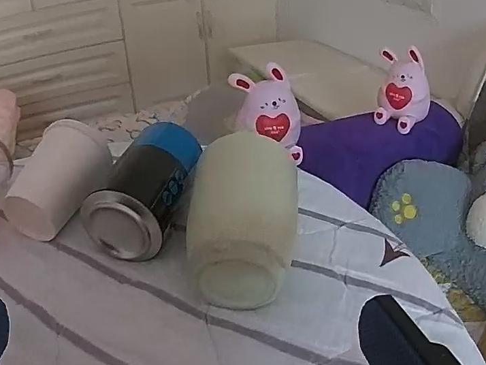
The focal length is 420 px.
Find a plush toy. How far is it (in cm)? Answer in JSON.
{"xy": [270, 110], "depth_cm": 65.9}
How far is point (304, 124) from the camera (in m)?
1.115
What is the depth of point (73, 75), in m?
1.918
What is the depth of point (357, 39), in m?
1.442
